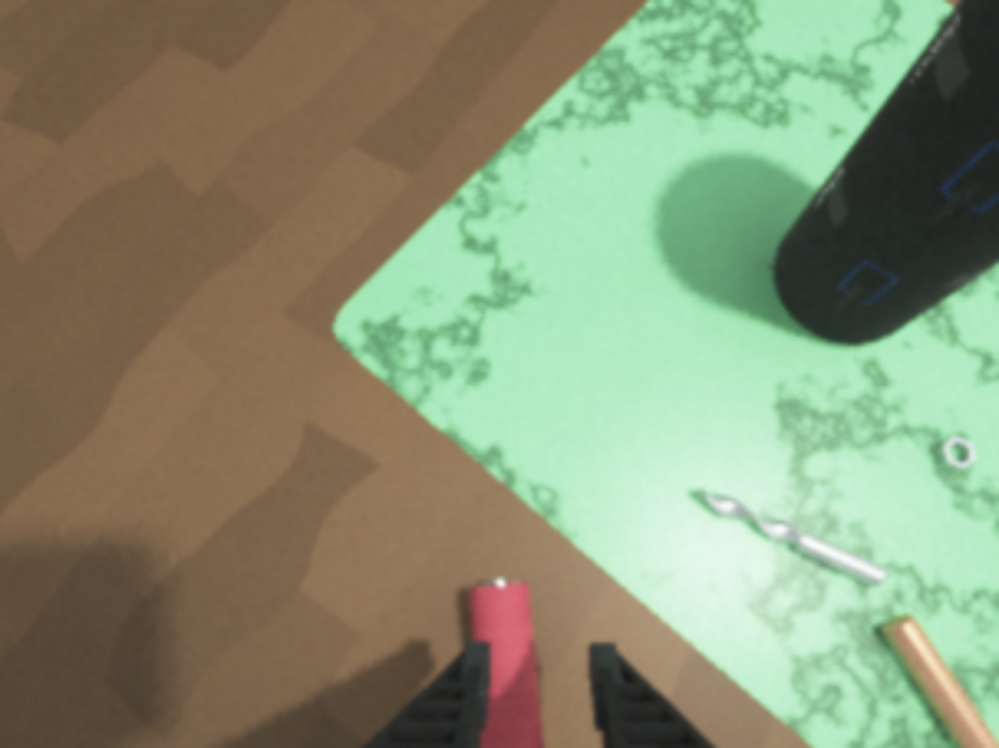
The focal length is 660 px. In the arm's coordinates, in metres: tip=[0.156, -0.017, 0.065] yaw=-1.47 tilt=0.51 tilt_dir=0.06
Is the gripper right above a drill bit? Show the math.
Drill bit: pixel (799, 538)
Going straight down, the gripper lands at: (537, 642)
Gap right in the image ≈ 0.085 m
Gap up in the image ≈ 0.033 m
Image right, in the arm's axes = (cos(yaw), sin(yaw)) = (cos(-1.47), sin(-1.47)) = (0.101, -0.995)
Image up, in the arm's axes = (-sin(yaw), cos(yaw)) = (0.995, 0.101)
Move = gap right · image right + gap up · image up = 0.085 · (0.101, -0.995) + 0.033 · (0.995, 0.101) = (0.041, -0.081) m
Goal = tip + move = (0.156, -0.017) + (0.041, -0.081) = (0.197, -0.098) m
Distance to move = √(0.041² + (-0.081)²) = 0.091 m
Lined up (within 0.02 m)? 0.091 ≥ 0.02, so no
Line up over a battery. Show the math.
Battery: pixel (512, 706)
Going straight down, the gripper lands at: (537, 642)
Gap right in the image ≈ -0.008 m
Gap up in the image ≈ -0.015 m
Image right, in the arm's axes = (cos(yaw), sin(yaw)) = (cos(-1.47), sin(-1.47)) = (0.101, -0.995)
Image up, in the arm's axes = (-sin(yaw), cos(yaw)) = (0.995, 0.101)
Move = gap right · image right + gap up · image up = -0.008 · (0.101, -0.995) + (-0.015) · (0.995, 0.101) = (-0.016, 0.006) m
Goal = tip + move = (0.156, -0.017) + (-0.016, 0.006) = (0.140, -0.011) m
Distance to move = √((-0.016)² + 0.006²) = 0.017 m
Already lined up (within 0.02 m)? 0.017 < 0.02, so yes
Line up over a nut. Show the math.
Nut: pixel (964, 453)
Going straight down, the gripper lands at: (537, 642)
Gap right in the image ≈ 0.146 m
Gap up in the image ≈ 0.062 m
Image right, in the arm's axes = (cos(yaw), sin(yaw)) = (cos(-1.47), sin(-1.47)) = (0.101, -0.995)
Image up, in the arm's axes = (-sin(yaw), cos(yaw)) = (0.995, 0.101)
Move = gap right · image right + gap up · image up = 0.146 · (0.101, -0.995) + 0.062 · (0.995, 0.101) = (0.076, -0.139) m
Goal = tip + move = (0.156, -0.017) + (0.076, -0.139) = (0.232, -0.156) m
Distance to move = √(0.076² + (-0.139)²) = 0.158 m
Already lined up (within 0.02 m)? 0.158 ≥ 0.02, so no
